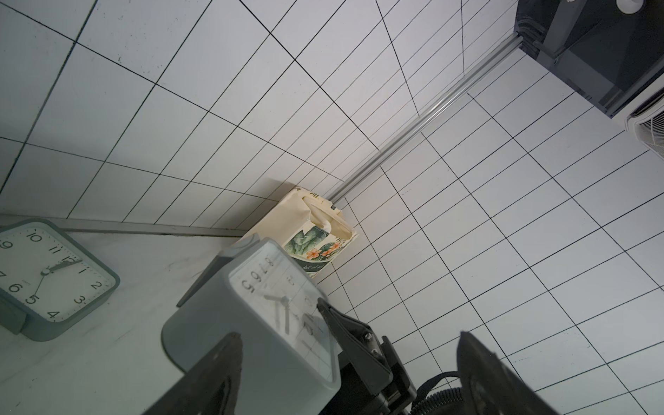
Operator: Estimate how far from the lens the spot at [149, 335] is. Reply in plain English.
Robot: Somewhere near 42.4 cm.
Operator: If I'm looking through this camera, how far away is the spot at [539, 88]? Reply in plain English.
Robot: The depth is 60.2 cm.
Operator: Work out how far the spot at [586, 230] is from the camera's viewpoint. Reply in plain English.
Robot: Around 52.0 cm.
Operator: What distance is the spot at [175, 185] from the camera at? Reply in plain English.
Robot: 51.3 cm, roughly.
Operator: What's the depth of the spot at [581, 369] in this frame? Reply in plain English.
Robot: Roughly 49.4 cm.
